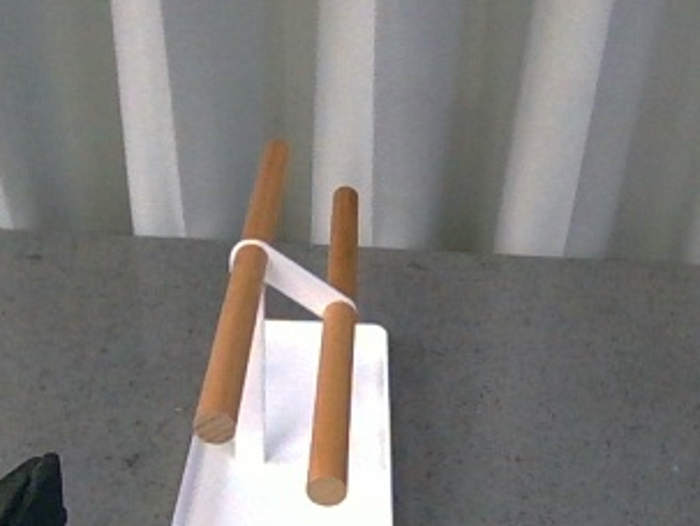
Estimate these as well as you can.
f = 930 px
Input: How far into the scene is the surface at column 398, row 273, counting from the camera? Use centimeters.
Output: It's about 69.1 centimeters away.
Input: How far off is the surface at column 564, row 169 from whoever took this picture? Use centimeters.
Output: It's about 67.8 centimeters away.
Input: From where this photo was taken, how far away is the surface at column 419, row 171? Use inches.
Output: Maybe 27.4 inches.
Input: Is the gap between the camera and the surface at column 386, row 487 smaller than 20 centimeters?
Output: no
